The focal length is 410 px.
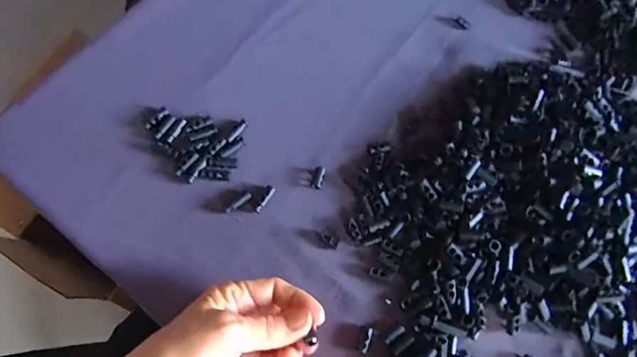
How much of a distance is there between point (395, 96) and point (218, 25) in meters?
0.184

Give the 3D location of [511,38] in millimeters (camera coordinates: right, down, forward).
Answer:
(192, -139, 408)

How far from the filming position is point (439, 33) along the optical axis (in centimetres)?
41.0

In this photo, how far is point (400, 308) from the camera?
312 mm

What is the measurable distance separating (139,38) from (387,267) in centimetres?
30.2

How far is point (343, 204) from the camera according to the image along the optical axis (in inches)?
13.41

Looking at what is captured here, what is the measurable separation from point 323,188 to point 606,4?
1.078ft

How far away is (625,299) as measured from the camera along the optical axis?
316 millimetres

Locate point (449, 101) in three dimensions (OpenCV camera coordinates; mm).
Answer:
(119, -70, 373)

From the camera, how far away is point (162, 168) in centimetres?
34.8

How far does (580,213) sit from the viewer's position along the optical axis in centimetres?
31.4

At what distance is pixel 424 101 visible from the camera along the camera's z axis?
14.92 inches

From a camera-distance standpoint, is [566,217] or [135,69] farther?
[135,69]

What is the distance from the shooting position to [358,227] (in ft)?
1.095

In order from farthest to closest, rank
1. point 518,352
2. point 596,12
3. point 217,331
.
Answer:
point 596,12
point 518,352
point 217,331

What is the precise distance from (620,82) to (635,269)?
7.04 inches

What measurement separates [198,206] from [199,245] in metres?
0.033

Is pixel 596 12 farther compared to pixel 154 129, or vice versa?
pixel 596 12

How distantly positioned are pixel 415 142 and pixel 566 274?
0.154 m

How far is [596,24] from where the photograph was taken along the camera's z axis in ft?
1.306

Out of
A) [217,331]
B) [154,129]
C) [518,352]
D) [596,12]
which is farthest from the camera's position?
[596,12]

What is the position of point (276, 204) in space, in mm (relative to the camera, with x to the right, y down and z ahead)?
(-35, 22, 343)

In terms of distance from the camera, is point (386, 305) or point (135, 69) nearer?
point (386, 305)
